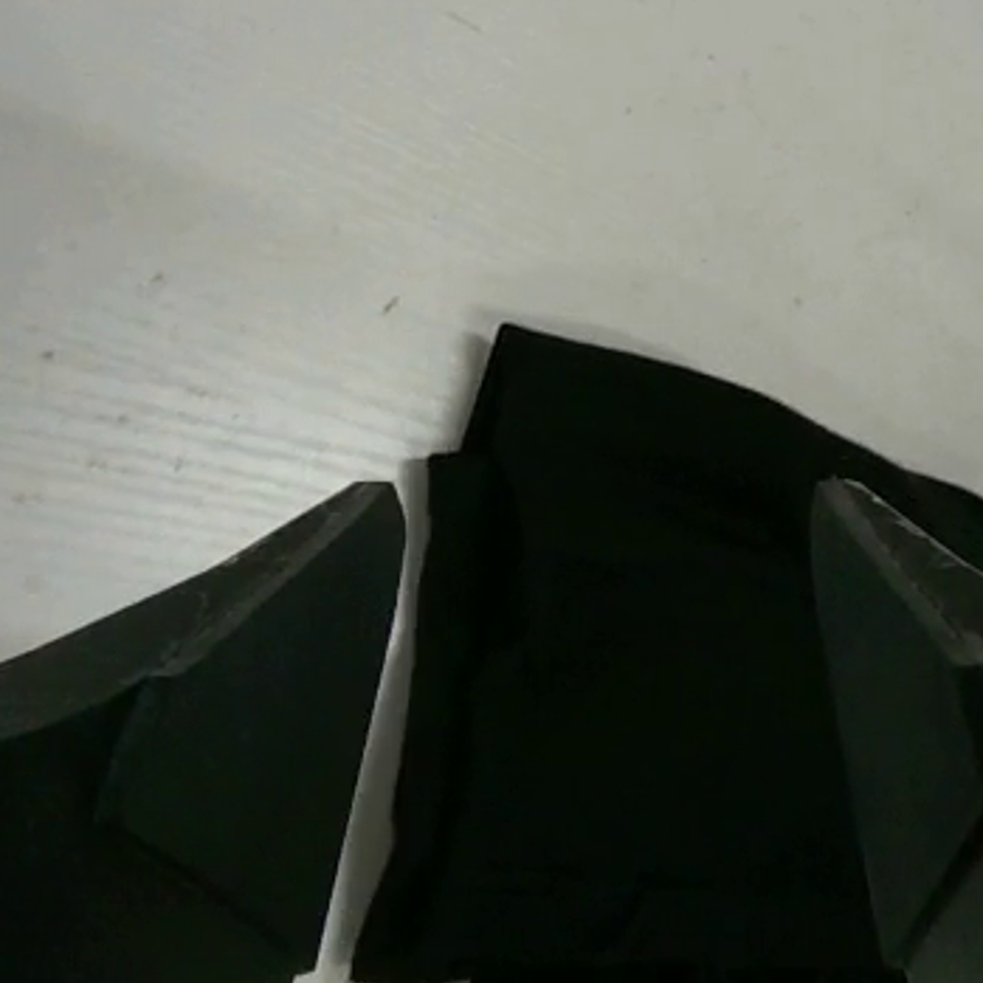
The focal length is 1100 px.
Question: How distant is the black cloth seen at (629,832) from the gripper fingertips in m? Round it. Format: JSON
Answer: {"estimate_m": 0.16}

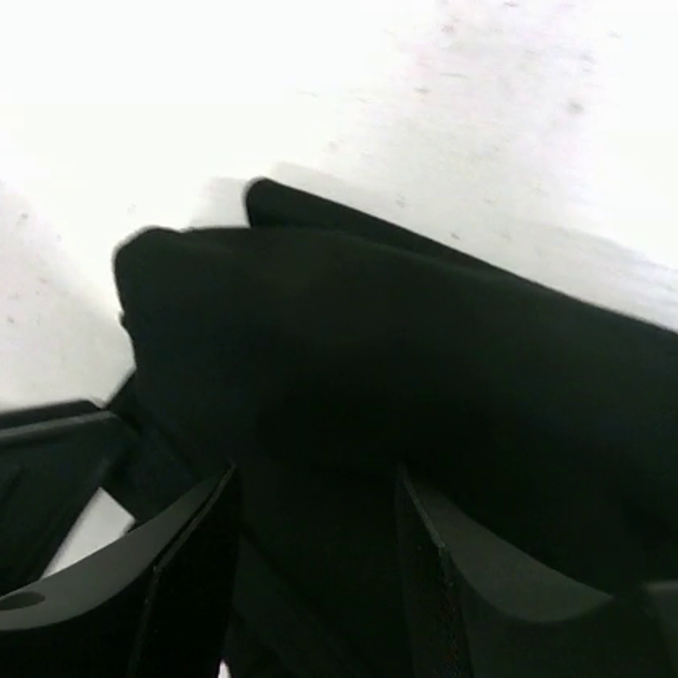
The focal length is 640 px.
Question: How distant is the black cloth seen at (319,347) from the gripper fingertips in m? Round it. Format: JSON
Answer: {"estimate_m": 0.04}

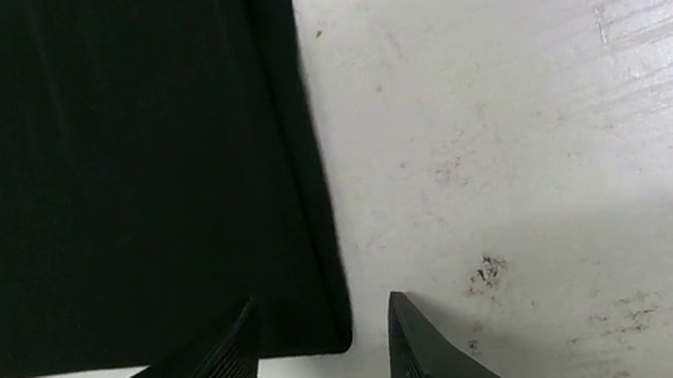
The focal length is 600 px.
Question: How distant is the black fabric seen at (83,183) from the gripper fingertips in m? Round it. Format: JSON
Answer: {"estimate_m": 0.12}

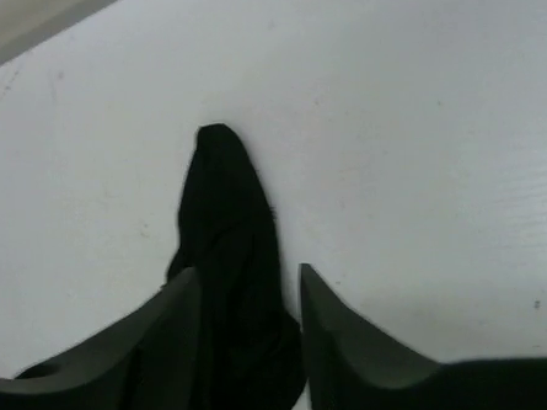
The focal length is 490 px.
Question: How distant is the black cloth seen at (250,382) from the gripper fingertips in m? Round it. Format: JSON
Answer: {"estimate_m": 0.17}

